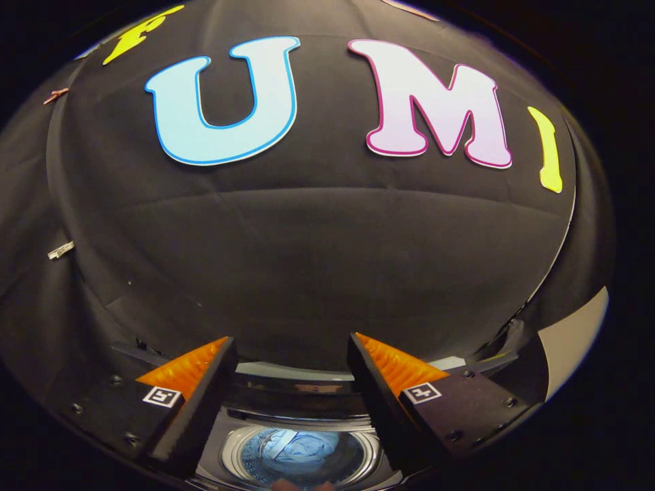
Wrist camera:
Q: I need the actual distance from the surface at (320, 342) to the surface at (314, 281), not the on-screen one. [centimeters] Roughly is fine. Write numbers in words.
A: twenty-nine centimetres
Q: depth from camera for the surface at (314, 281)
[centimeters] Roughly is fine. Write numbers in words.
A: fifty centimetres
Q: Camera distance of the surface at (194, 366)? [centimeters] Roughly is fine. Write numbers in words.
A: nine centimetres
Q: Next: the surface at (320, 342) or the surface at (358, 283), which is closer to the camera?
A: the surface at (358, 283)
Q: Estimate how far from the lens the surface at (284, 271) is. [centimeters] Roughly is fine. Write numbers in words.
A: forty-nine centimetres
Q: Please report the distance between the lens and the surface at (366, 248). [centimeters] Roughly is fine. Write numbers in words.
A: forty-six centimetres
